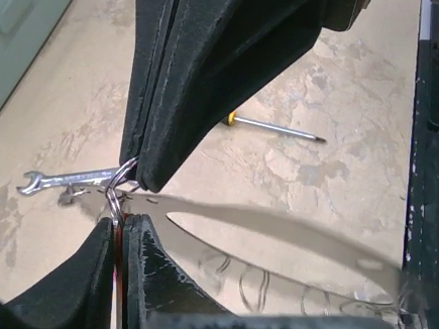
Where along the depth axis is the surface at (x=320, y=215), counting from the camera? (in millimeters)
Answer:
424
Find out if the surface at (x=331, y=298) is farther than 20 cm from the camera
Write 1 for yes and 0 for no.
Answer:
1
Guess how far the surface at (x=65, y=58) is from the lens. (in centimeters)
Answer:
63.0
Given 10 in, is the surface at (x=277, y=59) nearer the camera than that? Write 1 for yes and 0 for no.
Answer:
1
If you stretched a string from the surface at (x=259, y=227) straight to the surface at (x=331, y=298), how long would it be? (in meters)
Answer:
0.087
